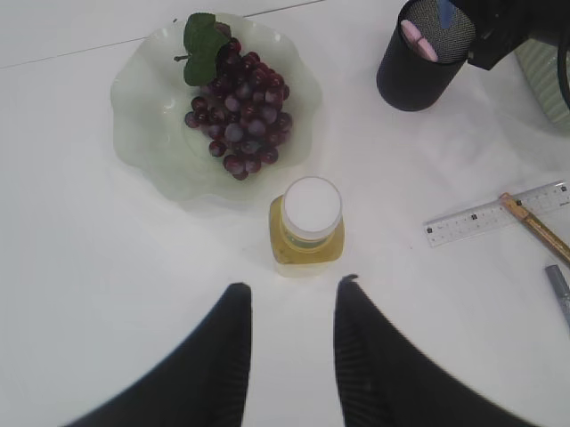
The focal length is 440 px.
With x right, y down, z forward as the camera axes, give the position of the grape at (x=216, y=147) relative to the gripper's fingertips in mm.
(-76, -87, 350)
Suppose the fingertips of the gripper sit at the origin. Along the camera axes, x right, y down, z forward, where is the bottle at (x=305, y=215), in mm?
(11, -21, 158)
